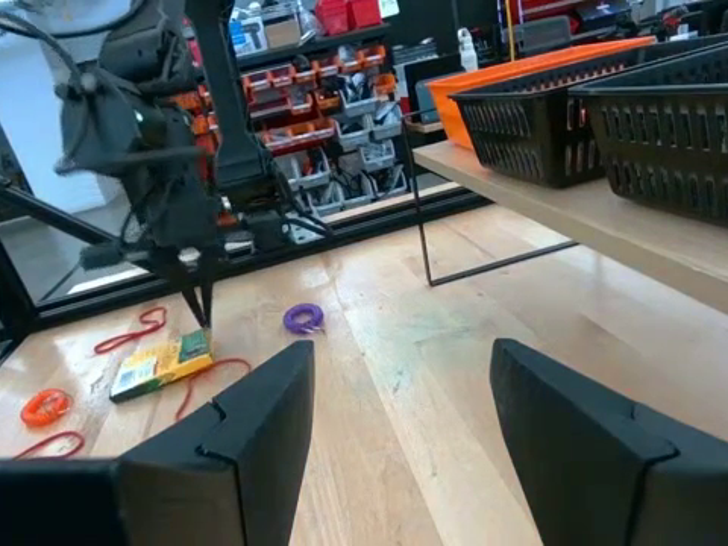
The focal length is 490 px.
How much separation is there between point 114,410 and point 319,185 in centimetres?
195.1

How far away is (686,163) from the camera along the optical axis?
0.181 metres

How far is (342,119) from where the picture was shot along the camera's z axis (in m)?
2.239

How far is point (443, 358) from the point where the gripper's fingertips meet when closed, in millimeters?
308

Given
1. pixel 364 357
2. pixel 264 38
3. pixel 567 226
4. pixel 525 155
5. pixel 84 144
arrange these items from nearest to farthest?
pixel 567 226 < pixel 525 155 < pixel 84 144 < pixel 364 357 < pixel 264 38

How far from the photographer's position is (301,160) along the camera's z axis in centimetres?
230.4

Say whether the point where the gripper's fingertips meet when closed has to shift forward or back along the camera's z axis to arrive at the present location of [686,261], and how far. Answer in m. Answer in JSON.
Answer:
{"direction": "forward", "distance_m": 0.062}

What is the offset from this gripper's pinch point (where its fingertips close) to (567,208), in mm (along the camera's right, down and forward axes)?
(91, -51, 133)

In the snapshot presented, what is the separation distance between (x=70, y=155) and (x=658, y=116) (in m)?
0.381

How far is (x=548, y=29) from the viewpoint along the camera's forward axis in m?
3.333

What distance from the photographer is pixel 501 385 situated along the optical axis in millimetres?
99

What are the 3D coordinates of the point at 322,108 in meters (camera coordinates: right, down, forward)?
(-0.190, -0.742, 2.218)

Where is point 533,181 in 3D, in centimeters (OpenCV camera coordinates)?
(9.8, -5.3, 28.8)

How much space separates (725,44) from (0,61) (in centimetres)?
579.0

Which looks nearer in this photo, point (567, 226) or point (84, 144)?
point (567, 226)

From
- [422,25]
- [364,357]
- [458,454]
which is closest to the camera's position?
[458,454]

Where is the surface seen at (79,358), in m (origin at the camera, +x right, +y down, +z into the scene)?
(-0.329, 0.099, 0.558)

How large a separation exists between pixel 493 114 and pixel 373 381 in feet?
0.727

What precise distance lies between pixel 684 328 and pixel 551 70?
216mm

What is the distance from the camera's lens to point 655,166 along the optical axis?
0.197m

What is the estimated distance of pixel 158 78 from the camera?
42.0 centimetres

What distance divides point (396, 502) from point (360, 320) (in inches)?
9.13

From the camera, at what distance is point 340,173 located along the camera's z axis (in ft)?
7.811

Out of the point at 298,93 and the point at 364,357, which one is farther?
the point at 298,93

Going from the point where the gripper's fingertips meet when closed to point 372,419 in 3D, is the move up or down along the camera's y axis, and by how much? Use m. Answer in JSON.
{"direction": "down", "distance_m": 0.087}

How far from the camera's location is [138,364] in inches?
19.34
